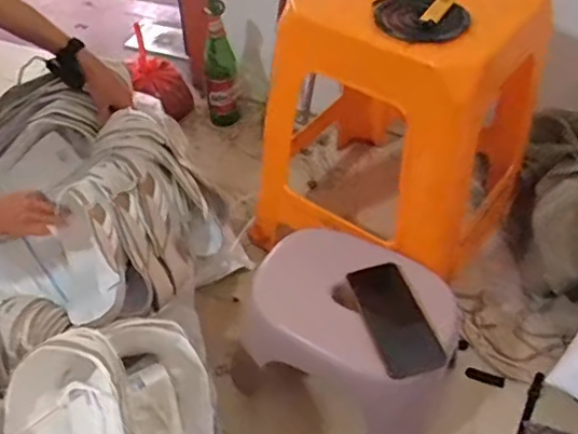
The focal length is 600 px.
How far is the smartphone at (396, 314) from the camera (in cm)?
79.6
